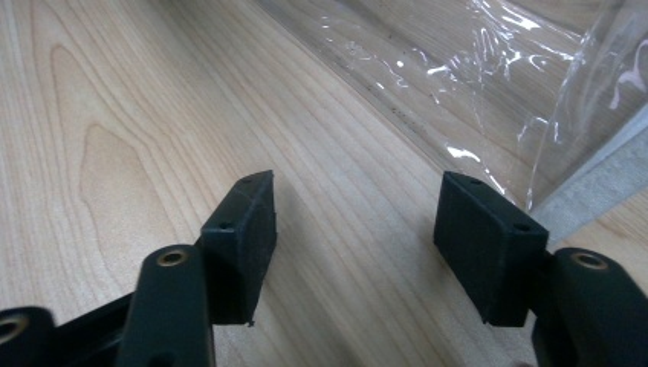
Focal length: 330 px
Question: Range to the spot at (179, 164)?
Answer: roughly 0.122 m

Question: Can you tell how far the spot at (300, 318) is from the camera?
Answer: roughly 0.095 m

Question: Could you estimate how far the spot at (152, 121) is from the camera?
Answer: roughly 0.132 m

